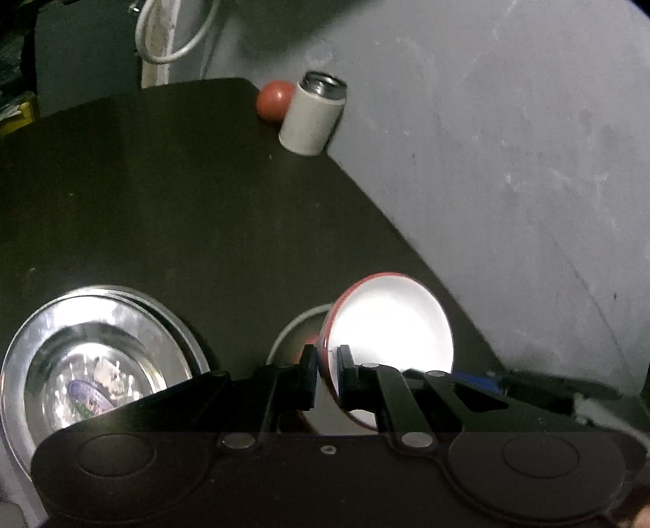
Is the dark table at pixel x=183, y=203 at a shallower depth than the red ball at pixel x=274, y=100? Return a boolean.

true

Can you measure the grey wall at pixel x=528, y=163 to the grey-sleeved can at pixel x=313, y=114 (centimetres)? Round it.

26 cm

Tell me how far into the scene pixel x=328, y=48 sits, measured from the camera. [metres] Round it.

0.34 m

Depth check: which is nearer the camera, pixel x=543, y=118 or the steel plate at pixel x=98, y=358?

the steel plate at pixel x=98, y=358

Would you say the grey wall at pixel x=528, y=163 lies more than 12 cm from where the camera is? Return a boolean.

true

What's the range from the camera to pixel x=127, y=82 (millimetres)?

722 mm

